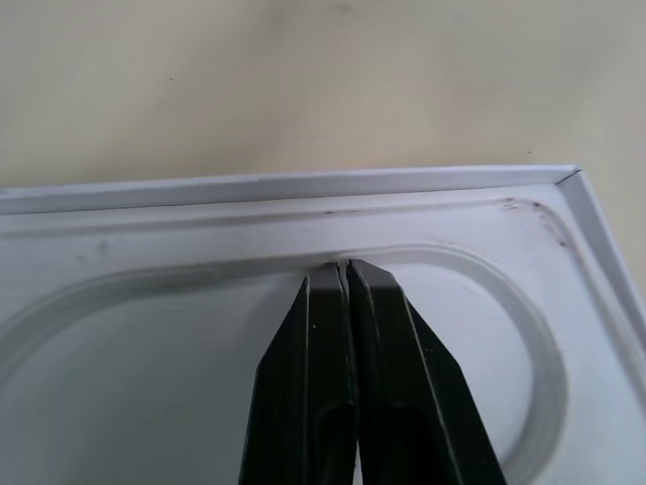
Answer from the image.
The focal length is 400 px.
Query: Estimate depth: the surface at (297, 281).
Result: roughly 98 millimeters
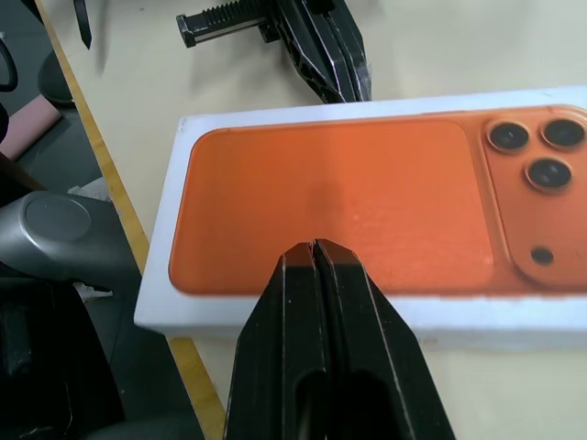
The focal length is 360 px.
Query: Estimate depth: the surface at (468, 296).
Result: roughly 101 millimeters
